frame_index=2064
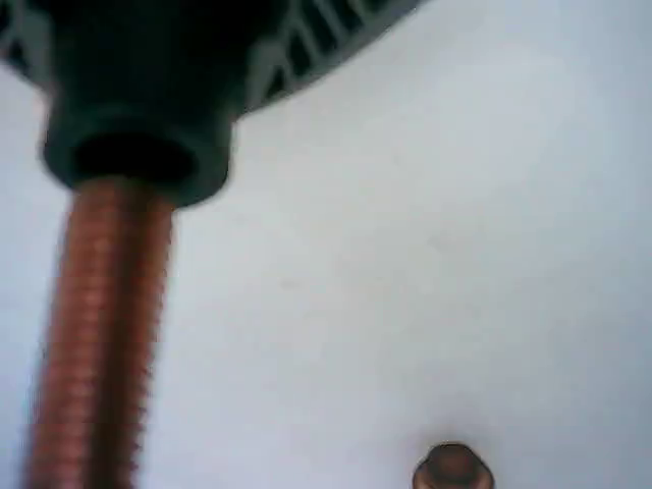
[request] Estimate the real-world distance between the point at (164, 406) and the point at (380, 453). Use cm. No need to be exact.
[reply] around 9 cm
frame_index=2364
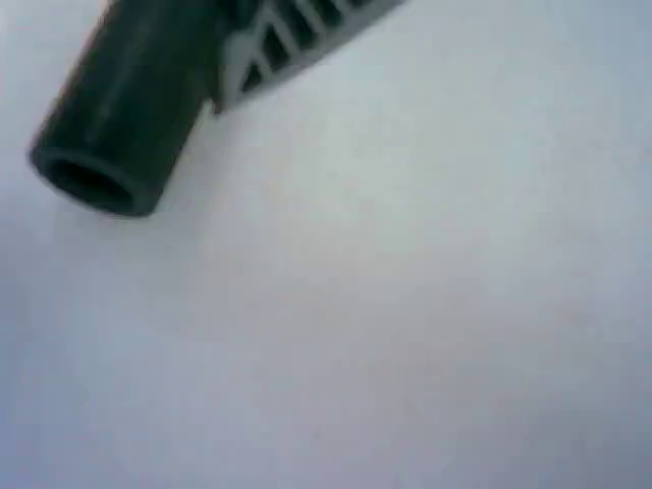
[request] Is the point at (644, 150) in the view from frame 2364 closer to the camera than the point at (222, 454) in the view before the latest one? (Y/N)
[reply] Y
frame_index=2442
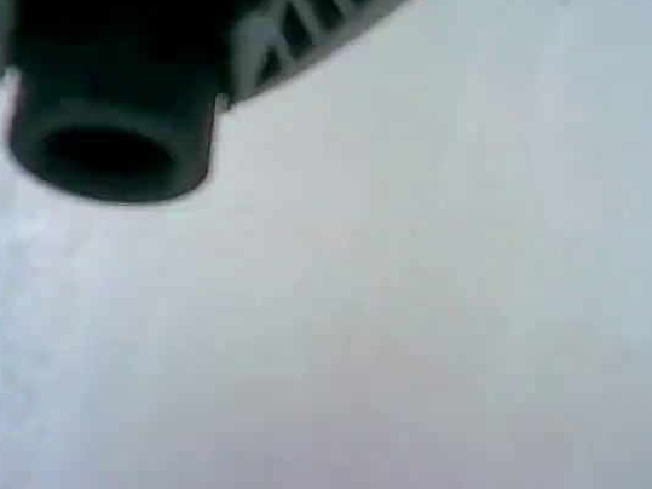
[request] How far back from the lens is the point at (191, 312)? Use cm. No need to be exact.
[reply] around 25 cm
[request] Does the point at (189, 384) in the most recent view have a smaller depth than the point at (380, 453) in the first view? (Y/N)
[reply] N
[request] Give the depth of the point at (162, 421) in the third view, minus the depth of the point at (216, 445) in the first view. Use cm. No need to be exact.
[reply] 7 cm
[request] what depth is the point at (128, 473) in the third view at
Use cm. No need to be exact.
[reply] around 26 cm
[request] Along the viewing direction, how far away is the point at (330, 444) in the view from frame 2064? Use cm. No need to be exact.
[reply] around 19 cm
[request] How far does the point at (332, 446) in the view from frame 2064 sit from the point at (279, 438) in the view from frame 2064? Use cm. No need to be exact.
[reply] around 2 cm
